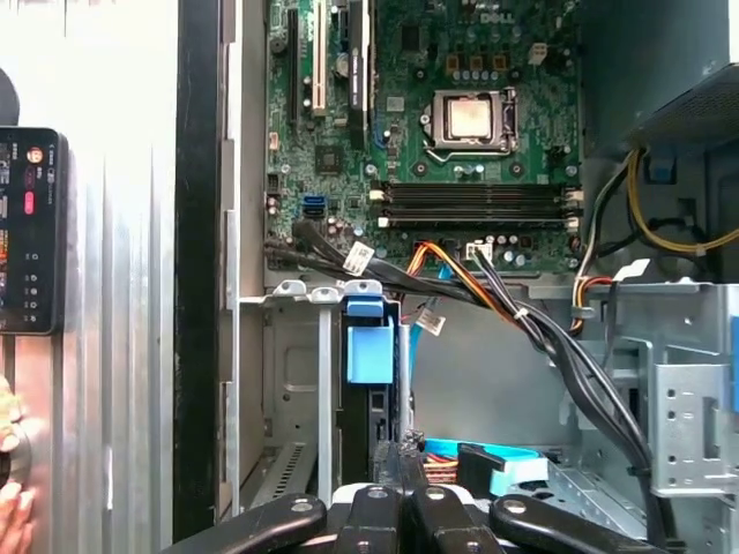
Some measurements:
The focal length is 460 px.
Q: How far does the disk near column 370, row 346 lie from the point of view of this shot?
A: 0.212 metres.
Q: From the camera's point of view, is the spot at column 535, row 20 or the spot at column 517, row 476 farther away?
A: The spot at column 535, row 20.
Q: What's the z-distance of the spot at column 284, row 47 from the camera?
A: 0.349 metres.
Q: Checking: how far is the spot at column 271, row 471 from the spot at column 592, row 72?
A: 0.378 metres.
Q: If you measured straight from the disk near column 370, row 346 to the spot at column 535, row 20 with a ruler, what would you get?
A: 0.307 metres.
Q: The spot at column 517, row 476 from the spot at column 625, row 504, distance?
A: 0.172 metres.
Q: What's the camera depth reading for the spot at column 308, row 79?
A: 0.345 metres.
